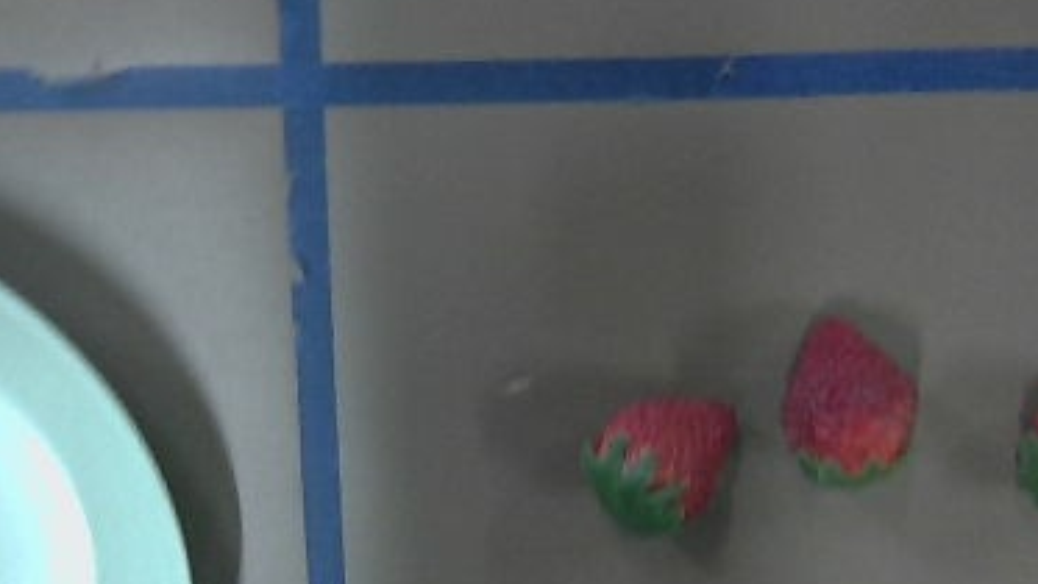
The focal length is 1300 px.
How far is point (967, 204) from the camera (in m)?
0.313
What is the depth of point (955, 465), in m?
0.333
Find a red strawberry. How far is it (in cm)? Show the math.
Location: (655, 465)
Endpoints: (607, 510), (722, 404)
Apparent size = √((722 - 607)² + (510 - 404)²) = 156 px
True size ≈ 3.9 cm
Depth = focal length · true size / apparent size = 1300 · 3.9 / 156 = 32.5 cm
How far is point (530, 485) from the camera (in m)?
0.333
